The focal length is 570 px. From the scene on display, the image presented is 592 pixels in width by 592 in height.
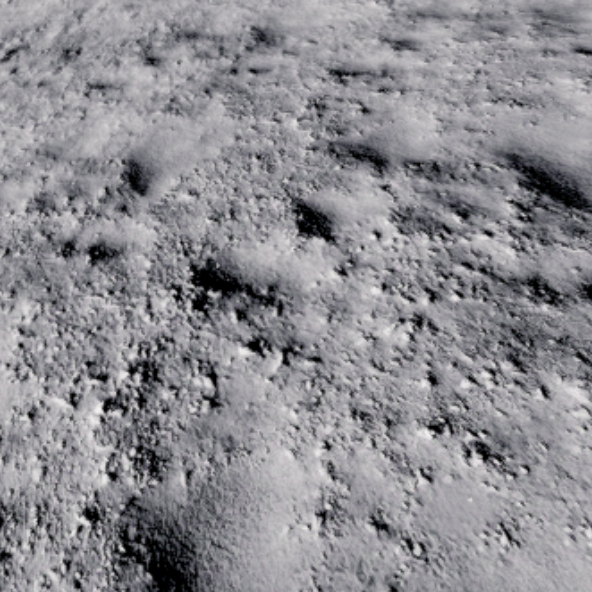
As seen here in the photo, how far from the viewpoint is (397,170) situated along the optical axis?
5392 millimetres

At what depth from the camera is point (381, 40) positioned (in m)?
8.01

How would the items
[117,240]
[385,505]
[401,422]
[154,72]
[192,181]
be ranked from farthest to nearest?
[154,72], [192,181], [117,240], [401,422], [385,505]

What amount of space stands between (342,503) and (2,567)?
185cm

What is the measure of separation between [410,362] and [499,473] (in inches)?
33.2

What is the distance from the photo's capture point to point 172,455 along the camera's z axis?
3460 millimetres

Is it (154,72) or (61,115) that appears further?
(154,72)

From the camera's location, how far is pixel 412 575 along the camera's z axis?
2785 millimetres

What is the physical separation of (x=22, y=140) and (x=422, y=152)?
18.2 feet

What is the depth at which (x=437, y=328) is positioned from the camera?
3.88m

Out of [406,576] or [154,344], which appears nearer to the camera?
[406,576]

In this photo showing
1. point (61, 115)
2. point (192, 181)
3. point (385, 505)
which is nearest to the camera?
point (385, 505)

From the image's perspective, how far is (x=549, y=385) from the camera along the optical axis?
3.42m

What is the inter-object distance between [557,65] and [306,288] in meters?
4.31

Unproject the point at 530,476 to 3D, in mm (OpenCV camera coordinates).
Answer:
(1144, 876, 3043)

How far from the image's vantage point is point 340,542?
2939 mm

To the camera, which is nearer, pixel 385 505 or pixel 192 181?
pixel 385 505

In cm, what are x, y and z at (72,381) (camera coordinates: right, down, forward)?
(-161, 60, 404)

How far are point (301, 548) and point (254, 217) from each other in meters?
3.02

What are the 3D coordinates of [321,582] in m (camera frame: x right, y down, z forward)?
(0.10, 1.32, 2.82)

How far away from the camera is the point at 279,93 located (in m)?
7.20

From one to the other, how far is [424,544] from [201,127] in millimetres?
5425

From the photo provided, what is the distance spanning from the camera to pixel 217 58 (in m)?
8.67
